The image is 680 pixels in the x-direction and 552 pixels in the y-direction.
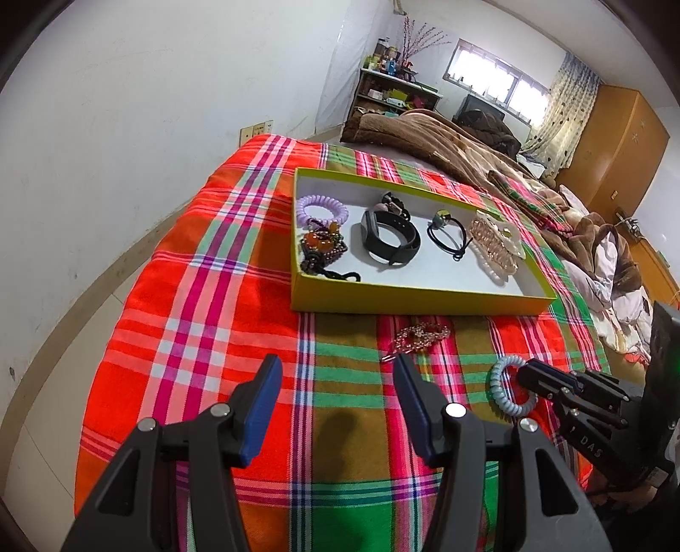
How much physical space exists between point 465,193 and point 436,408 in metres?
0.433

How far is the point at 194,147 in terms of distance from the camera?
0.720 m

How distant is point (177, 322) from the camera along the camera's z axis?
137 millimetres

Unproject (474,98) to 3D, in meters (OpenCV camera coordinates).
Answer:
(1.311, -1.831, 1.706)

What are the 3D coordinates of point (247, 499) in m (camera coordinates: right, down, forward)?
(-0.042, 0.099, 0.089)

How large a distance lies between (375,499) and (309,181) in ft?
0.865

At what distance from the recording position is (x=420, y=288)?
0.520ft

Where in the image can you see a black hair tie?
(446, 232)

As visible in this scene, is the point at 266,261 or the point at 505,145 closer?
the point at 266,261

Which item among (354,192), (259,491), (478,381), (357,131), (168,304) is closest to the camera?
(259,491)

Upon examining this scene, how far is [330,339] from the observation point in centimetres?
16.0

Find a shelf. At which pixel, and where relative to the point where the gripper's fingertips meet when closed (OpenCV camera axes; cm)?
(395,94), offset (53.5, -179.7, 166.1)

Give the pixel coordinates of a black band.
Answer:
(389, 242)

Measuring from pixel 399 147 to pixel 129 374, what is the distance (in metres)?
0.557

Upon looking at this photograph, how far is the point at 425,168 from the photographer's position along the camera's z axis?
47.0cm

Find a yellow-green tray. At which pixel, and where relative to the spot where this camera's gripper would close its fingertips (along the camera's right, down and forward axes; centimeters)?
(408, 299), offset (4.8, -2.9, 3.6)

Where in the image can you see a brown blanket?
(446, 145)

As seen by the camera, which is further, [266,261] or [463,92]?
[463,92]

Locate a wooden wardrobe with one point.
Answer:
[616, 145]

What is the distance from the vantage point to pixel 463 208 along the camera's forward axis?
287 mm

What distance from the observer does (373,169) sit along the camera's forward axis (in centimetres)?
34.1

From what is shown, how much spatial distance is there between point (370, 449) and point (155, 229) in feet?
3.056

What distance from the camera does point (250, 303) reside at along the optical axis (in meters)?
0.160
